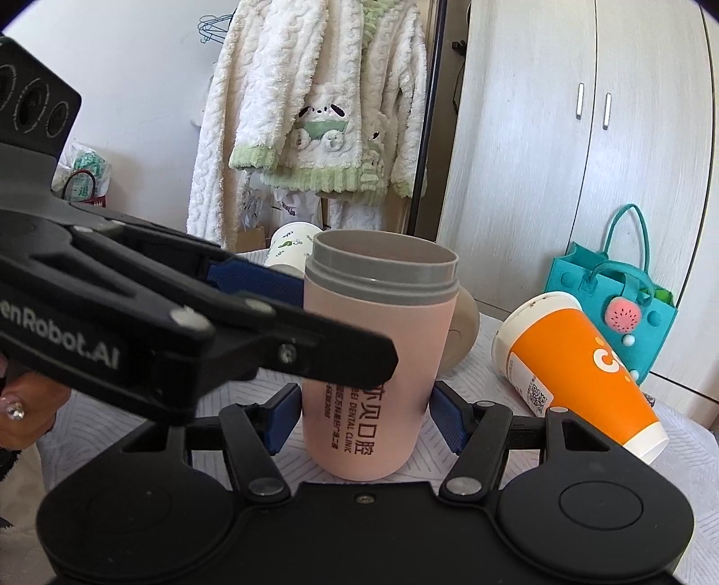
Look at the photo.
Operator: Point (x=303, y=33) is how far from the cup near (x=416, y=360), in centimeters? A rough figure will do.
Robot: 70
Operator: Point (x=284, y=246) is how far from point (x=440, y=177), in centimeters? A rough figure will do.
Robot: 85
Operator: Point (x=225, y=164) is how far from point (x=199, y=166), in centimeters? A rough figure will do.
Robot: 8
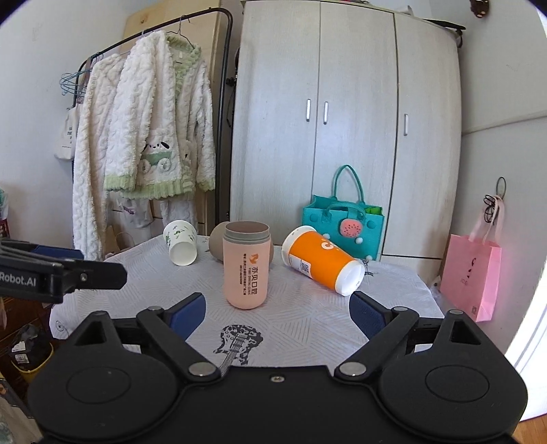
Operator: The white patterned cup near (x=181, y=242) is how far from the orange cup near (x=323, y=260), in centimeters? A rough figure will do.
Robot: 25
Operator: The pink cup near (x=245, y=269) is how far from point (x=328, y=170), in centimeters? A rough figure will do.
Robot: 82
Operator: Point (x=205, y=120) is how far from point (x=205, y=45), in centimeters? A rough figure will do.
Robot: 50
